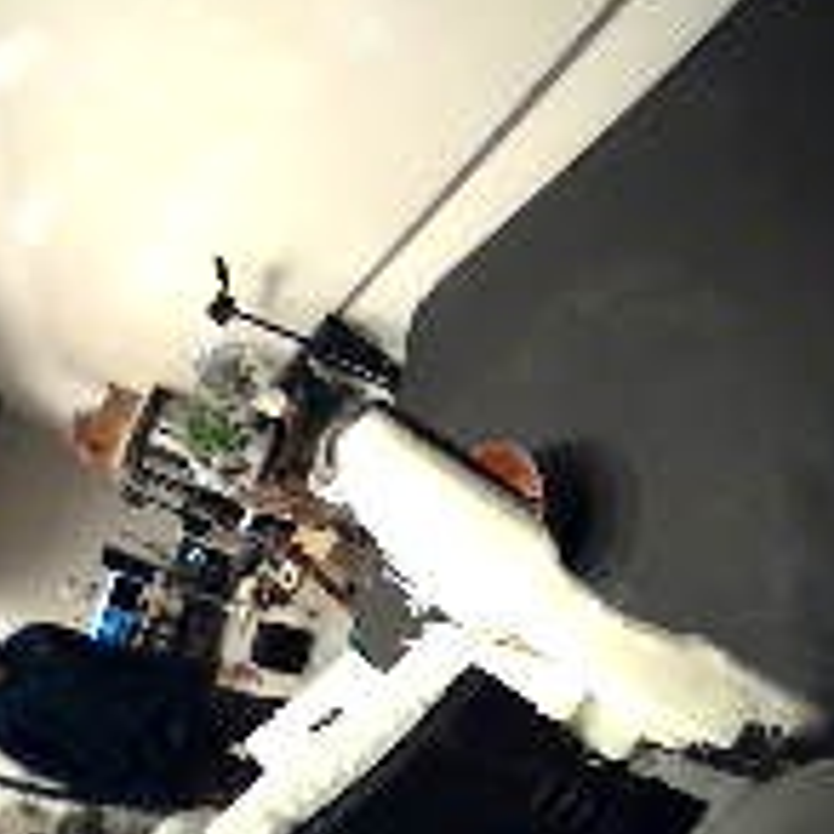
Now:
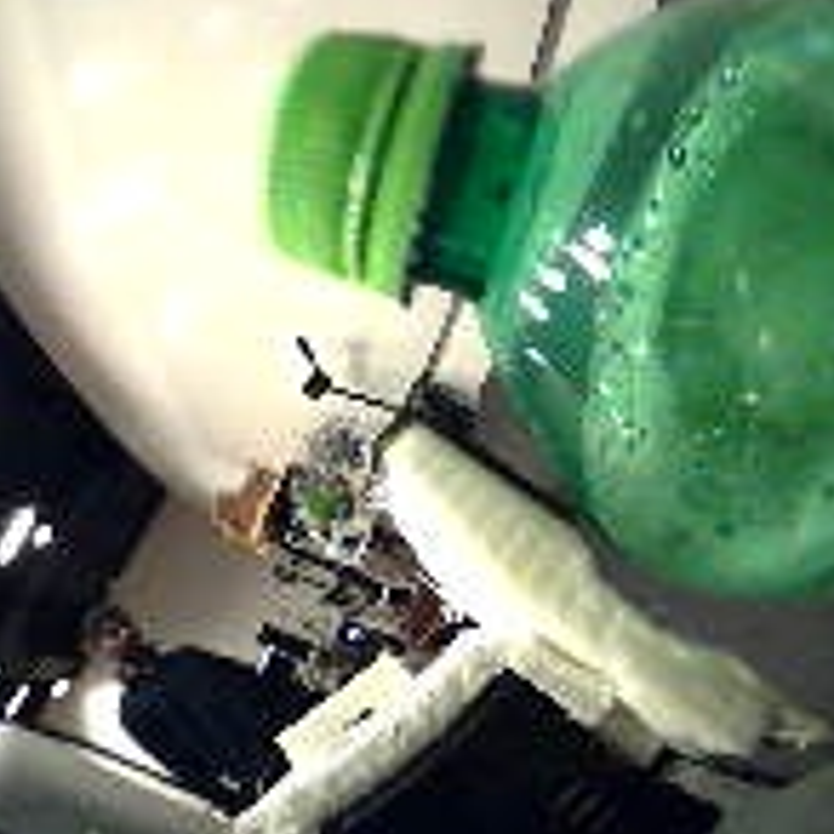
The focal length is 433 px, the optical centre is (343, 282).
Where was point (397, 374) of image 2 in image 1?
[310, 306]
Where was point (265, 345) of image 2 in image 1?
[163, 259]
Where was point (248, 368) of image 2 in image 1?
[134, 282]
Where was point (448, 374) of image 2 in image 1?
[366, 316]
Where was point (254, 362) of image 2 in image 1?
[143, 276]
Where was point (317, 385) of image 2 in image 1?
[221, 310]
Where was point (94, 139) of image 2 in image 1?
out of view
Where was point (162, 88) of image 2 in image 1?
out of view
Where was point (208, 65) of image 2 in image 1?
out of view
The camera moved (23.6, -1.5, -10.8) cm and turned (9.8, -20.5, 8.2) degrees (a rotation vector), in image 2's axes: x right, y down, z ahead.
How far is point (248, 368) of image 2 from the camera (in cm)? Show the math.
Same point in image 1: (134, 282)
Lens distortion: too large to triangulate
Estimated depth ≈ 190.4 cm
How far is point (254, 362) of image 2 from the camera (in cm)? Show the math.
Same point in image 1: (143, 276)
Lens distortion: too large to triangulate
Estimated depth ≈ 184.8 cm
